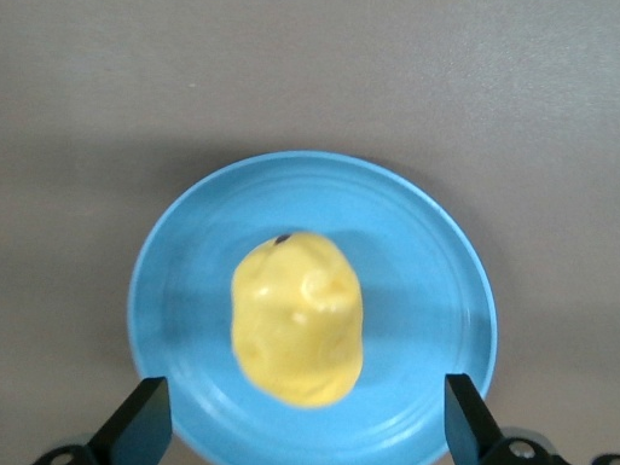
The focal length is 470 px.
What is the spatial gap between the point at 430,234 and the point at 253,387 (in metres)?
0.139

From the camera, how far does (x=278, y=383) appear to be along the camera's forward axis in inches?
8.99

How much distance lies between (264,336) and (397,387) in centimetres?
9.3

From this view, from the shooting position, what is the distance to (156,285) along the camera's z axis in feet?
0.879

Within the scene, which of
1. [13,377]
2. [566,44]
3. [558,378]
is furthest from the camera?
[13,377]

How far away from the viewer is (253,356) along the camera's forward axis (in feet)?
0.746

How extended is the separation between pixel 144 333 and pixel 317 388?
10.9 centimetres

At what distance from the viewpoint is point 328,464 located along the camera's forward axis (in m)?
0.277

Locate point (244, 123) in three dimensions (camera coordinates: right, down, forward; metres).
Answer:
(-0.035, -0.060, 0.256)

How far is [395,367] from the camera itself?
26.3 centimetres

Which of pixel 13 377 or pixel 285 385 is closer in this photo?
pixel 285 385

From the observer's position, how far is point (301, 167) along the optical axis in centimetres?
24.3

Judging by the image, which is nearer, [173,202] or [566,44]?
[566,44]

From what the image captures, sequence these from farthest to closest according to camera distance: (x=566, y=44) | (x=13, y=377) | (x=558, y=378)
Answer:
(x=13, y=377) → (x=558, y=378) → (x=566, y=44)

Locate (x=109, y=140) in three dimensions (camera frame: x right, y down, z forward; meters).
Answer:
(-0.115, -0.053, 0.273)

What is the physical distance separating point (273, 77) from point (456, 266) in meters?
0.138

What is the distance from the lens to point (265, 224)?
0.846 ft

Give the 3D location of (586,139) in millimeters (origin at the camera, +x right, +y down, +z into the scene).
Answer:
(141, -47, 227)

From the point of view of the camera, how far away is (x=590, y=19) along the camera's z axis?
21.5cm

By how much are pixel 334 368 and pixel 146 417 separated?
105 mm

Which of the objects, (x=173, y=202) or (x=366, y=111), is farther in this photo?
(x=173, y=202)

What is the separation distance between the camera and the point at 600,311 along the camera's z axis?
245 millimetres

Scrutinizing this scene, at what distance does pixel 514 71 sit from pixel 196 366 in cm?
24.0
